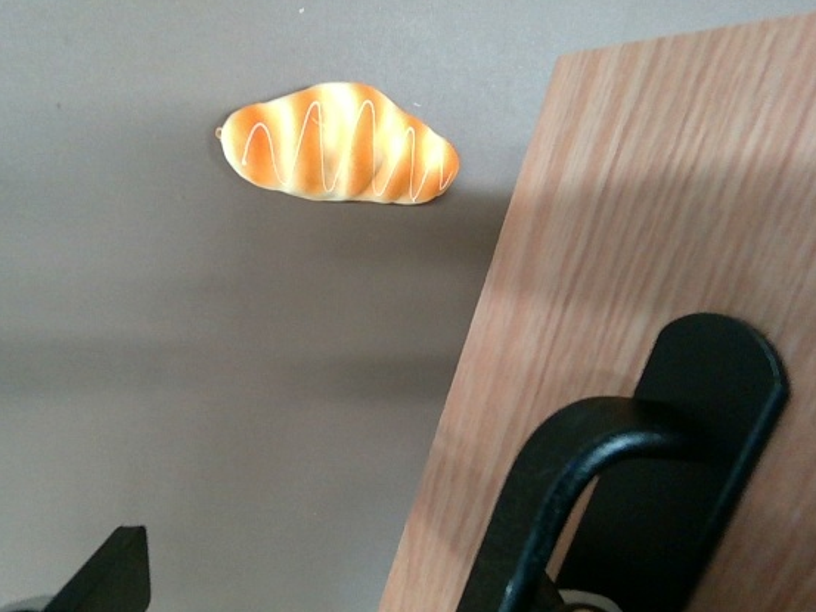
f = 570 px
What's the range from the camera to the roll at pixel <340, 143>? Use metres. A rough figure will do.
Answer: Approximately 0.30 m.
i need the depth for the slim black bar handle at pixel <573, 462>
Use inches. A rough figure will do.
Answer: Approximately 4 in.
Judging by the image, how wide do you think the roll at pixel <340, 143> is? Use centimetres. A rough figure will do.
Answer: Approximately 6 cm.
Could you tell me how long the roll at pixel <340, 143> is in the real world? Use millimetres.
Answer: Approximately 132 mm.
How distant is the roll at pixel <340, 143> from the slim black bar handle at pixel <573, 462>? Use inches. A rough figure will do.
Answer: Approximately 9 in.
